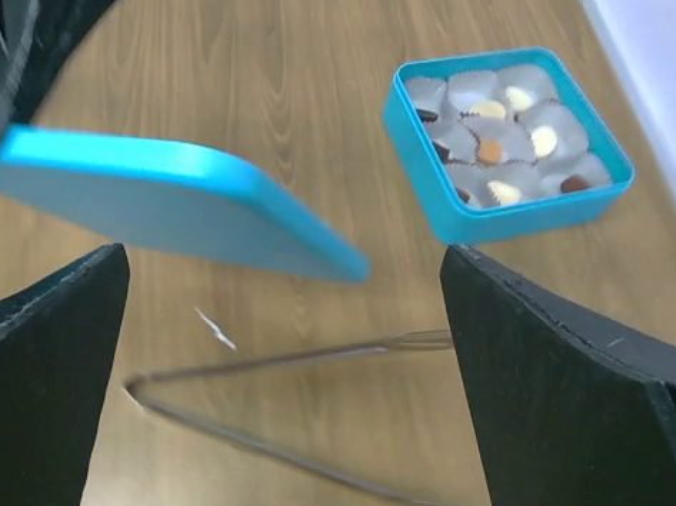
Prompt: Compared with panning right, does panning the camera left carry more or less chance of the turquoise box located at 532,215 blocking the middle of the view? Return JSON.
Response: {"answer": "less"}

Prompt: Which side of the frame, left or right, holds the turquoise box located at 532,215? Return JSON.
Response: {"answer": "right"}

